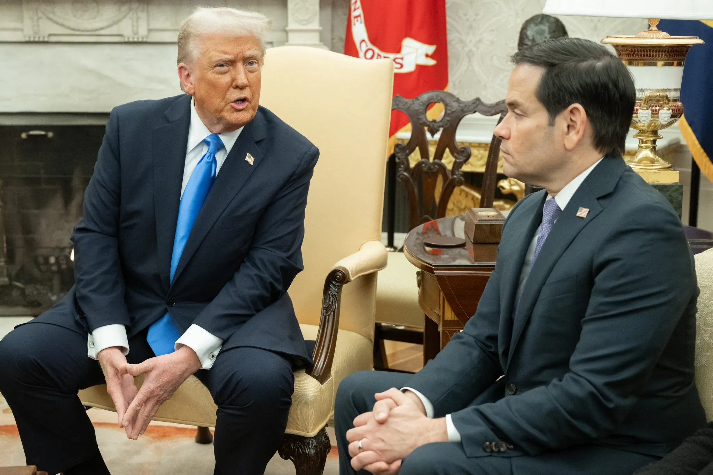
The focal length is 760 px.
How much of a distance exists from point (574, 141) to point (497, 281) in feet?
1.21

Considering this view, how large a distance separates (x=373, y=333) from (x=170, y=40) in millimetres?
2445

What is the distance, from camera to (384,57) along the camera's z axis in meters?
3.92

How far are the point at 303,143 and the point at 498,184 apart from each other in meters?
1.49

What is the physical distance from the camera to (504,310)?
5.01 feet

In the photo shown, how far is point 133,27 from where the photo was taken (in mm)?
4062

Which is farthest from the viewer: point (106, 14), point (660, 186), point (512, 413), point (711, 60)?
point (106, 14)

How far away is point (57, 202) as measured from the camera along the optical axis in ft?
13.6

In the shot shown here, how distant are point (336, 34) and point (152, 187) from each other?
2490mm

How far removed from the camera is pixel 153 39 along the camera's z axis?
4.08 metres

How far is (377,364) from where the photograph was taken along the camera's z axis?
2.95 m

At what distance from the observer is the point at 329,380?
195 cm

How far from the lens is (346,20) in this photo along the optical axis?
4.19 metres

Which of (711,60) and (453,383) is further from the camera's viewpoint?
(711,60)

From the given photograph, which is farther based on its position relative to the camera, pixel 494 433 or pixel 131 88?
pixel 131 88

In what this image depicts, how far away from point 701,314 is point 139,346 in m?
1.34

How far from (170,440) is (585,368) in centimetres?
169

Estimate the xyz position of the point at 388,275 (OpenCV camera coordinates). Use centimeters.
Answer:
(11, 13, 272)

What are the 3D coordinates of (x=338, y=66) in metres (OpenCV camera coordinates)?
(-0.06, -0.54, 2.41)

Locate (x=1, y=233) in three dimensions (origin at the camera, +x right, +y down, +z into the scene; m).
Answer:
(-1.90, -0.02, 4.09)

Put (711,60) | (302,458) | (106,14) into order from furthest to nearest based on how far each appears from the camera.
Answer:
(106,14) → (711,60) → (302,458)

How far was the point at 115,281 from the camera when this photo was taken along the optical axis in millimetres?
1994

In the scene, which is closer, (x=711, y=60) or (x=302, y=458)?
(x=302, y=458)
